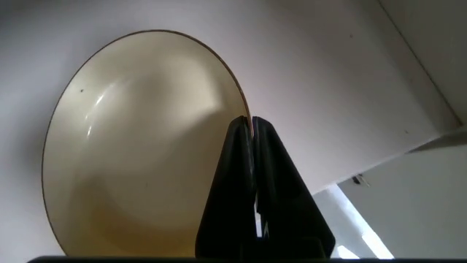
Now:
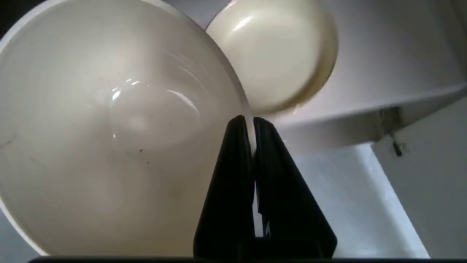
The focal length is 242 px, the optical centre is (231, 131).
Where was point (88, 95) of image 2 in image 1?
out of view
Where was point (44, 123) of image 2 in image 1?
out of view
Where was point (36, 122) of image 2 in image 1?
out of view
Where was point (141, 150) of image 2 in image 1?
out of view
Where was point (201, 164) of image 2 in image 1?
out of view
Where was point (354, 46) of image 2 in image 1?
[286, 104]
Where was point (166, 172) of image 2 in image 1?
out of view
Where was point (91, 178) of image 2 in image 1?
out of view
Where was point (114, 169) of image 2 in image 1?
out of view
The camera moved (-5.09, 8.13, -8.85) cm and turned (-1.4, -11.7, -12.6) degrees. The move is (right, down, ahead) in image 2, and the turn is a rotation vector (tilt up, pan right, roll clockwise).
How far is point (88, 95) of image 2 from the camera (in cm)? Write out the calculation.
Same point in image 1: out of view, so can't triangulate
Depth ≈ 16.9 cm
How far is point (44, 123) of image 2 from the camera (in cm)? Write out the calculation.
Same point in image 1: out of view, so can't triangulate
Depth ≈ 15.6 cm
